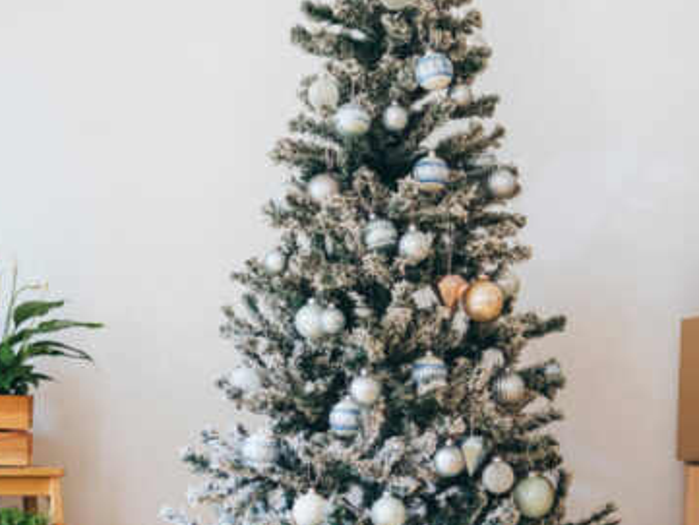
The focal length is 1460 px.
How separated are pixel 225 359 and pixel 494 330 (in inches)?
29.8

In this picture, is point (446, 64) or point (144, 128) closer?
point (446, 64)

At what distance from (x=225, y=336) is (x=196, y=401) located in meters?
0.30

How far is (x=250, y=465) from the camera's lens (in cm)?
302

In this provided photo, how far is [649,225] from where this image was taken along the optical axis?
3.51 m

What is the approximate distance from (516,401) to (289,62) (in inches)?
41.8

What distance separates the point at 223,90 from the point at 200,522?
1.03 metres

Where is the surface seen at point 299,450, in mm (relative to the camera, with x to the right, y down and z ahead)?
(-102, 387, 3022)

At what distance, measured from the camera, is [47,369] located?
11.6 feet

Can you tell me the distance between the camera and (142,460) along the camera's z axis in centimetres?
350

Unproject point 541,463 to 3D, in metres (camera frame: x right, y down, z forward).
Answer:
(0.40, 0.42, 3.03)

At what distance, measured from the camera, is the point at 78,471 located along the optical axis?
3.50 meters

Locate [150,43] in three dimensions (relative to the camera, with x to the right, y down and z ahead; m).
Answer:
(-0.48, -0.53, 3.56)

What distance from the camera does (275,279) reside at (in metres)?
3.05

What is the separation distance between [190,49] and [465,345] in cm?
105

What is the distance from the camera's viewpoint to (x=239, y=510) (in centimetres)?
305

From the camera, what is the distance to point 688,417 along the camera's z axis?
3358 millimetres

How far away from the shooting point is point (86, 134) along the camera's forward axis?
355 cm

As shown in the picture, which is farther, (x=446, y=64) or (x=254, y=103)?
(x=254, y=103)

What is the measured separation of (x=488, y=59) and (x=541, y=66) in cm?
35
